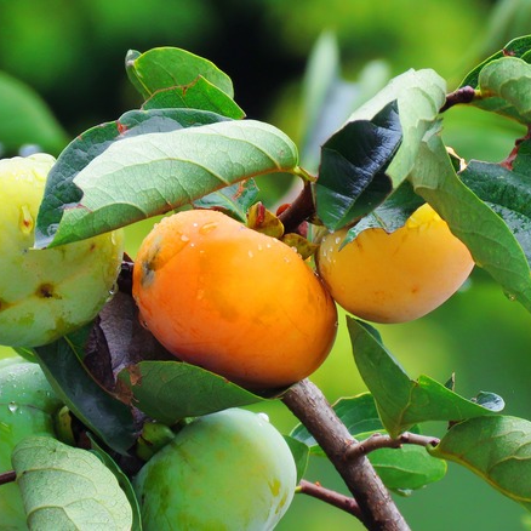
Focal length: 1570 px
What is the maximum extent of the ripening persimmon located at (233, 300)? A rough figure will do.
69 mm

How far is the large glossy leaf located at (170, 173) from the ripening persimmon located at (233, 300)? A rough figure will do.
53 mm

